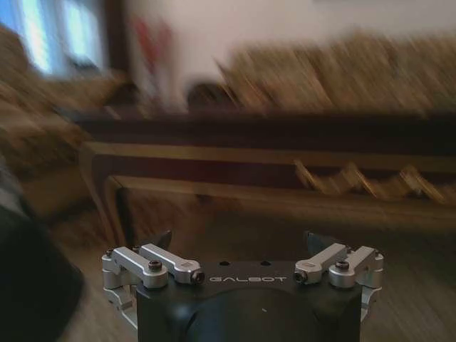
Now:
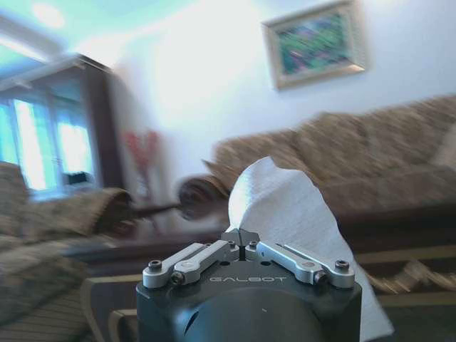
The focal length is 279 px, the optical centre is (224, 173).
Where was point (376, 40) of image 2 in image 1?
out of view
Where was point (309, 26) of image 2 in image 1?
out of view
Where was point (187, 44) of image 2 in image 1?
out of view
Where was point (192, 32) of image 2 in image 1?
out of view
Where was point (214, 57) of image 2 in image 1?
out of view
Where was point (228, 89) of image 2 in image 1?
out of view
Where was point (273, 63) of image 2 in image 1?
out of view
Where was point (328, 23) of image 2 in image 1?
out of view
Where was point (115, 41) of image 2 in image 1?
out of view
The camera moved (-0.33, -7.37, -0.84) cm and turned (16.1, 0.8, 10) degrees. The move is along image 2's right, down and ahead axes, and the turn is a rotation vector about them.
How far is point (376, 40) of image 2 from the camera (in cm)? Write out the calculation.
Match in image 1: out of view, so can't triangulate
Depth ≈ 181.4 cm
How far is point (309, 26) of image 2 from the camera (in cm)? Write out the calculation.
Match in image 1: out of view, so can't triangulate
Depth ≈ 192.8 cm
